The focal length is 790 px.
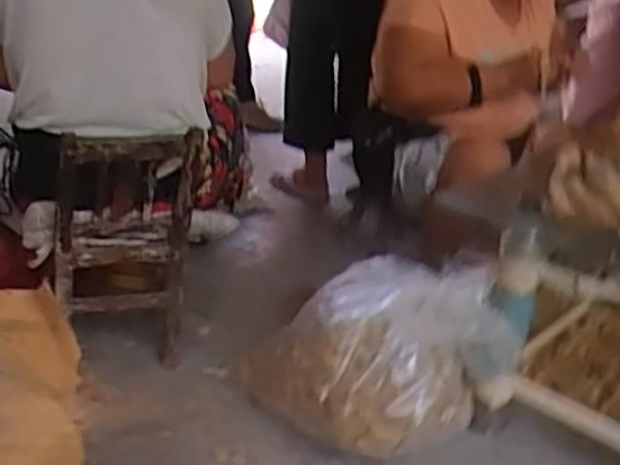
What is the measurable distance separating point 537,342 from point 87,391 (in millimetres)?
939

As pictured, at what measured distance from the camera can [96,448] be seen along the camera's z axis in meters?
1.365

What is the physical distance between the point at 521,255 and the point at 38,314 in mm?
910

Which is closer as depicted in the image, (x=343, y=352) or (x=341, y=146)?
(x=343, y=352)

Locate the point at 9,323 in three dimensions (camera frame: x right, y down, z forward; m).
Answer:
(-0.580, 0.176, 1.492)

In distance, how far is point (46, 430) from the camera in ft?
4.324

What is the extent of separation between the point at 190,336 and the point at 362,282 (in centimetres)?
47.5

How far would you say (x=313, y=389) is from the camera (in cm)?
142.1

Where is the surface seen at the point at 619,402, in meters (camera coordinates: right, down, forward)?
(0.648, 0.356, 1.692)

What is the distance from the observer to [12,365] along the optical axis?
1396 millimetres

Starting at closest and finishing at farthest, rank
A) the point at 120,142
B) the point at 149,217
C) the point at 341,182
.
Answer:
the point at 120,142, the point at 149,217, the point at 341,182

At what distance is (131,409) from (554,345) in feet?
3.083

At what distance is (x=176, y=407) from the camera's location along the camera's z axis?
1.506 m

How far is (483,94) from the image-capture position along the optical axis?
1.966 meters

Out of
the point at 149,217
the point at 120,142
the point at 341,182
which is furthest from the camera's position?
the point at 341,182

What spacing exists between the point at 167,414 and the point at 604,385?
93.0 centimetres

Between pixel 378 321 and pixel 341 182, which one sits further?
pixel 341 182

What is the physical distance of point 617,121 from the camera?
1.796 meters

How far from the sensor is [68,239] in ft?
4.588

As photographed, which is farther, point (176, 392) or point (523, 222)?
point (176, 392)

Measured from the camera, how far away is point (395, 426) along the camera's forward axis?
4.442 feet

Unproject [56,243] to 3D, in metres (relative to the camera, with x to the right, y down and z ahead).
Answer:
(-0.455, 0.020, 1.391)

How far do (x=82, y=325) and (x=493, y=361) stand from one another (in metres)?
0.854
